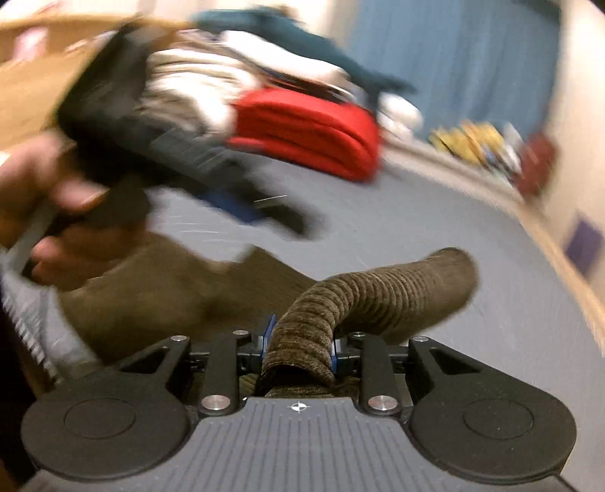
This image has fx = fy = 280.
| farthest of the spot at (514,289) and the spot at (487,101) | the spot at (487,101) |
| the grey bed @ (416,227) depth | 29.9 inches |
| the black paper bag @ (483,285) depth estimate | black paper bag not found |
